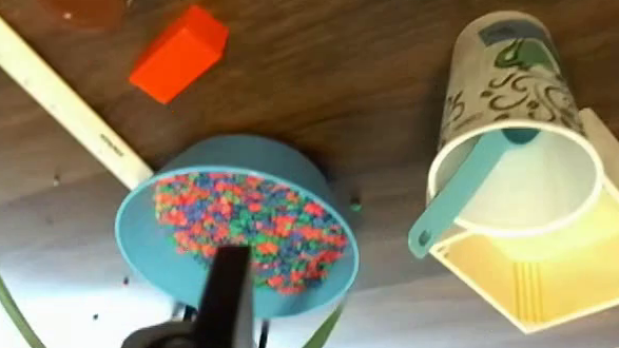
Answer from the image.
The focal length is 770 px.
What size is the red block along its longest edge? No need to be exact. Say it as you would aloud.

sixty-five millimetres

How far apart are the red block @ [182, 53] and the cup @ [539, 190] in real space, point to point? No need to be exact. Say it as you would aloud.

two hundred twenty-six millimetres

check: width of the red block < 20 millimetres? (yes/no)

no

